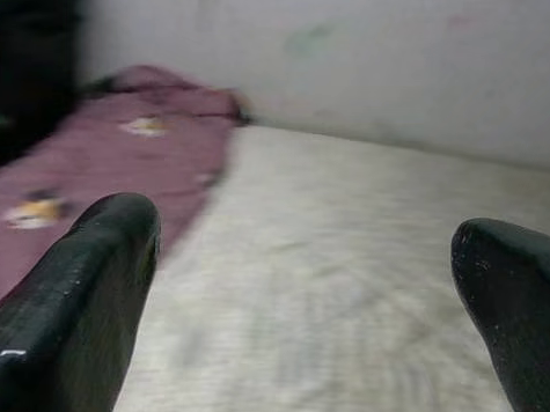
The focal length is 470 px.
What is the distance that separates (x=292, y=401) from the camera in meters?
0.563

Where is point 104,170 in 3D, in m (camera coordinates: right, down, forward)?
(-0.364, -0.076, 1.004)

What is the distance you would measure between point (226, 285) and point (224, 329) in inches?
3.89

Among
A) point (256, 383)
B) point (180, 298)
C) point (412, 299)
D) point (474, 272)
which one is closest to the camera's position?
point (474, 272)

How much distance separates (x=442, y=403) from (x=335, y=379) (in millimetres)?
136

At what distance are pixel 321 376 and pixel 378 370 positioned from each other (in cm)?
8.0

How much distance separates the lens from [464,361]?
2.158ft

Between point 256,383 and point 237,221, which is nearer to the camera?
point 256,383

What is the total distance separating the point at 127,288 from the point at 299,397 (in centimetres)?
53.4

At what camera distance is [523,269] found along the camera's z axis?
77mm

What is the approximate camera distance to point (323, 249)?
0.874 m

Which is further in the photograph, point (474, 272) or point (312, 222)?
point (312, 222)

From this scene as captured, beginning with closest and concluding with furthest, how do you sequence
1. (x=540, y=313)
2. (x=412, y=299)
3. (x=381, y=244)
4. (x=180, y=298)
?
(x=540, y=313) → (x=180, y=298) → (x=412, y=299) → (x=381, y=244)

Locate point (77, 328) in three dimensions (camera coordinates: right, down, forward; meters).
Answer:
(-0.027, 0.016, 0.063)

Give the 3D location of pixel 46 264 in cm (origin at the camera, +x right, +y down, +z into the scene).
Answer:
(-3.4, 0.9, 7.1)

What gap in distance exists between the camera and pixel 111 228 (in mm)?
81

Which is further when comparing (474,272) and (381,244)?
(381,244)

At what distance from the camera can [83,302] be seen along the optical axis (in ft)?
0.215

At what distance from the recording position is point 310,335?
0.666m

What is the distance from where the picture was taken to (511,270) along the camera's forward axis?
0.266ft

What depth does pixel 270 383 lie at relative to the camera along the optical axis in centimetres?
58.3

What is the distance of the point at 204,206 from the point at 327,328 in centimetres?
39.6

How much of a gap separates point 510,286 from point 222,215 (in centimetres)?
86.9
